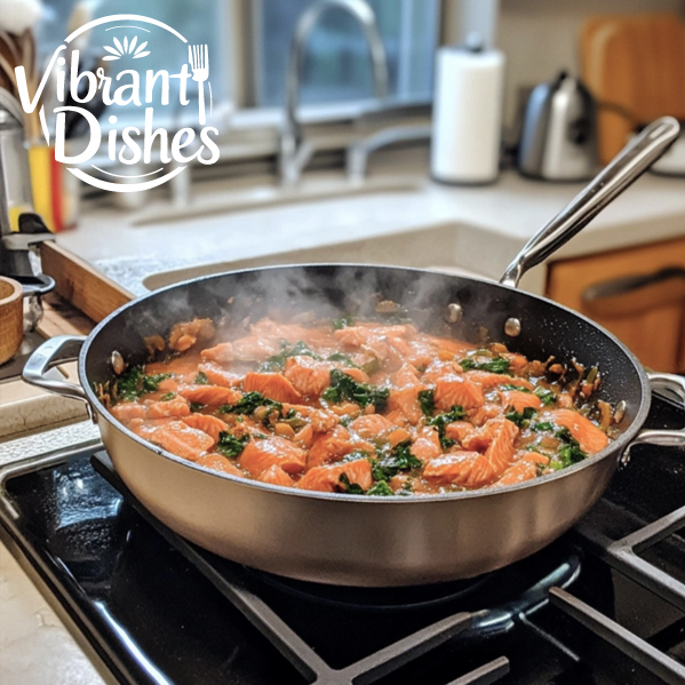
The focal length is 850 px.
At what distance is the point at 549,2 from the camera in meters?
2.75

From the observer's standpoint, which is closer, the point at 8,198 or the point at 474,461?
the point at 474,461

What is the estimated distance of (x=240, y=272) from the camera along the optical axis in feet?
3.87

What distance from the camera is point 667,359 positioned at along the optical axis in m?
2.33

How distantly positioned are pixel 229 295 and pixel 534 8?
199 centimetres

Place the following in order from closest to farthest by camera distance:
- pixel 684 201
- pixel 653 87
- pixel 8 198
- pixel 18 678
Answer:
pixel 18 678 → pixel 8 198 → pixel 684 201 → pixel 653 87

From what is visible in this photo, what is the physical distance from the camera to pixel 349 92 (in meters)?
2.86

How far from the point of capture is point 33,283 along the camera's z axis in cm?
134

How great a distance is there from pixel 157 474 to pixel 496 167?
2029mm

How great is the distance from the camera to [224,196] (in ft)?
7.95

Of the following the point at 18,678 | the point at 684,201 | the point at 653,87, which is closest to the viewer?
the point at 18,678

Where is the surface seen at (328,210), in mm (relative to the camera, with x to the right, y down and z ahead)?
(-37, -355, 2287)

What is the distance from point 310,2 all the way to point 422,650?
2.35 m

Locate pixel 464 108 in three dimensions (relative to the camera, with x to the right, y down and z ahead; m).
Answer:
(0.35, -0.68, 2.45)

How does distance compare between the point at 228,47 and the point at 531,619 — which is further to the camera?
the point at 228,47

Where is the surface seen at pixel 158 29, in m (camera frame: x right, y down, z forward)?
(-0.51, -0.87, 2.34)

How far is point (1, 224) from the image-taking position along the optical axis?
142 centimetres

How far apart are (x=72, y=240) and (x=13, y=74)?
393 millimetres

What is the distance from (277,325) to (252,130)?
1.43 metres

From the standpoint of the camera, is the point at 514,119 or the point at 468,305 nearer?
the point at 468,305

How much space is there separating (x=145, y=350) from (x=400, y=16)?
6.73 ft

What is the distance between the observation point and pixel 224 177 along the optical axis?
2549 millimetres

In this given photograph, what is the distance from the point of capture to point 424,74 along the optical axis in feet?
9.57
